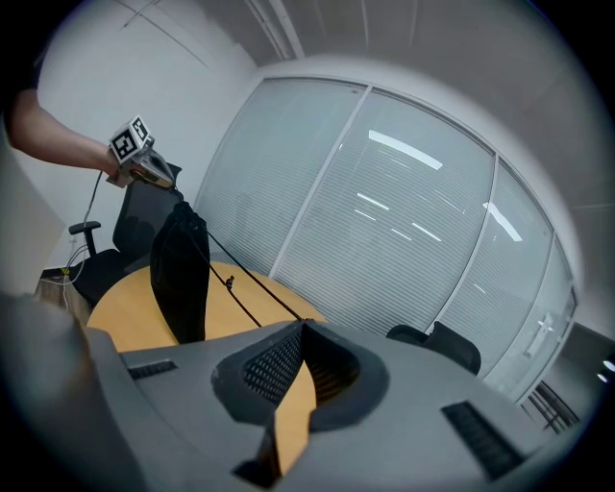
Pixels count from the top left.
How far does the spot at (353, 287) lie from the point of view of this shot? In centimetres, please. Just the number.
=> 82.5
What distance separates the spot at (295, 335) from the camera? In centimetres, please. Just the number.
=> 9.4
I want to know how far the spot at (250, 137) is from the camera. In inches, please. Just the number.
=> 38.6
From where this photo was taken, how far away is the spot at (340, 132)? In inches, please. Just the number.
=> 31.4
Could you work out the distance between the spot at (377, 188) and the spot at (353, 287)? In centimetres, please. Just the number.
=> 59.8
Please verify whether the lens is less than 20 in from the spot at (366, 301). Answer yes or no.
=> No.
